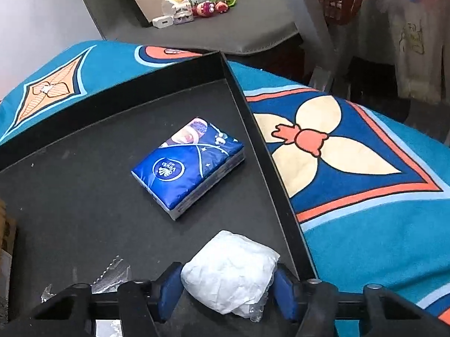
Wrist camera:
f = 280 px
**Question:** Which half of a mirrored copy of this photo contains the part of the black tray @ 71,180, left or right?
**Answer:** right

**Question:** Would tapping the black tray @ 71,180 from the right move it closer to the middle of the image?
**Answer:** no

